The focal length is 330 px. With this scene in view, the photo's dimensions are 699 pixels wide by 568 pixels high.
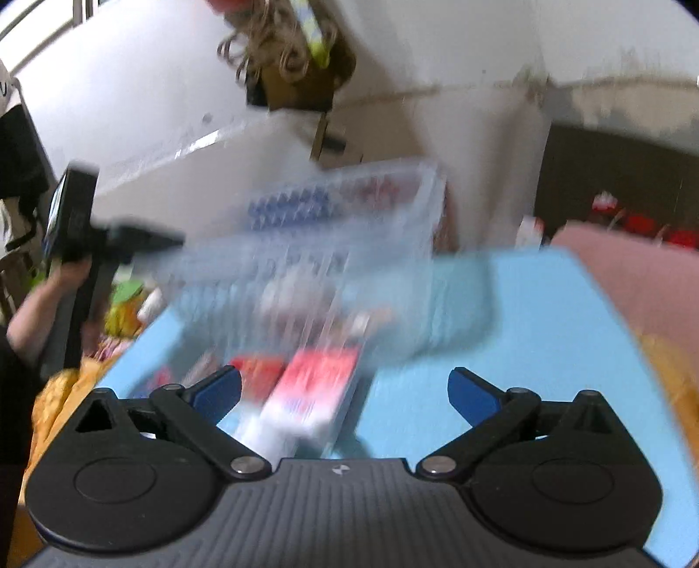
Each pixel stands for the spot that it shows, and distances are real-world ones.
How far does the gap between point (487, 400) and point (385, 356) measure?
140mm

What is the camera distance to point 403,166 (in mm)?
298

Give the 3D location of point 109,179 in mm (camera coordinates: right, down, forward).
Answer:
(-797, -381, 825)

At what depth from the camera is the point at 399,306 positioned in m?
0.206

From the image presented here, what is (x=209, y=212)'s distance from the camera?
94.4 cm

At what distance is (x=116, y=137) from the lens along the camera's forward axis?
2.518ft

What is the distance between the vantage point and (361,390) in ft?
0.775

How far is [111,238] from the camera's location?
0.216m

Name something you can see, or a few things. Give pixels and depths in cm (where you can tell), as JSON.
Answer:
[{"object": "basket", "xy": [341, 227]}, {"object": "blue mat", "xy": [545, 331], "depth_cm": 23.6}]

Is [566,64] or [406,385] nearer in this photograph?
[406,385]

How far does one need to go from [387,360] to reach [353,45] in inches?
36.91

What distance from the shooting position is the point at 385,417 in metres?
0.209

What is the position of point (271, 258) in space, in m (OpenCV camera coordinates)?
(-0.047, -0.021, 0.195)

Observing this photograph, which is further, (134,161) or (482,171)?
(482,171)

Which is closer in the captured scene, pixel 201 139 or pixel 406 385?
pixel 406 385

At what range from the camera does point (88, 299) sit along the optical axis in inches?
8.41

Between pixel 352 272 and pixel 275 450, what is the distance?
4.43 inches

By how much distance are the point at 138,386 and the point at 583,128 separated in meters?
1.234
